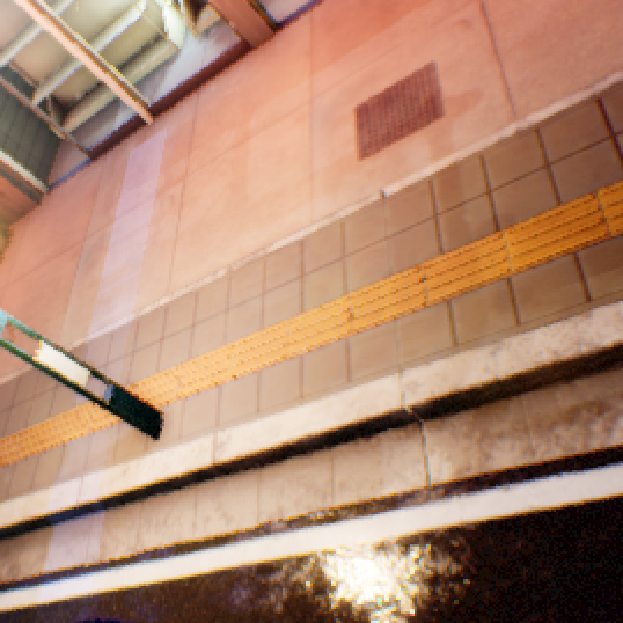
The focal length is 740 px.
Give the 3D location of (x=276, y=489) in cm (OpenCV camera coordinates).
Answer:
(-25, 111, 474)

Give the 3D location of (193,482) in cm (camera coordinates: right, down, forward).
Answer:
(-85, 118, 513)

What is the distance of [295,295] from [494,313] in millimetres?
1498

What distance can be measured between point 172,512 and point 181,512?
91 millimetres

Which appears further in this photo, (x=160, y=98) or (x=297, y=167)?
(x=160, y=98)

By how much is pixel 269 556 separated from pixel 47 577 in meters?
2.17

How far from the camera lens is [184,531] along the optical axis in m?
5.00

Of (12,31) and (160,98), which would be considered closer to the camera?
(160,98)

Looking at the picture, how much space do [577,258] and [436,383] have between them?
96 centimetres

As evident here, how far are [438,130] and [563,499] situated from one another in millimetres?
2632

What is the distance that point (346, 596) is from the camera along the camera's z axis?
13.5 feet

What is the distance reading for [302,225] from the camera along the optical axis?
18.6 feet

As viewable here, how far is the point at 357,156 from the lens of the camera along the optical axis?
5.71 m

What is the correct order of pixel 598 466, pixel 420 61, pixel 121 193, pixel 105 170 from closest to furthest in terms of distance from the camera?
1. pixel 598 466
2. pixel 420 61
3. pixel 121 193
4. pixel 105 170

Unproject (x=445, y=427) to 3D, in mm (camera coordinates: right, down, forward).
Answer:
(683, 621, 4296)

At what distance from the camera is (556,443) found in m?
3.92

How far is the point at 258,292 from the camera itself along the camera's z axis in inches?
218

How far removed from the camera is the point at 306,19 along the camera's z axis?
7.38 m

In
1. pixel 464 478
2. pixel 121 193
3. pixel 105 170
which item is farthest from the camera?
pixel 105 170

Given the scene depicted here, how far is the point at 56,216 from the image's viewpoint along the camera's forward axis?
869 centimetres

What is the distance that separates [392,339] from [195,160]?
3537 millimetres

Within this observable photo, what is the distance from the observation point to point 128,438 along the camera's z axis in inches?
218
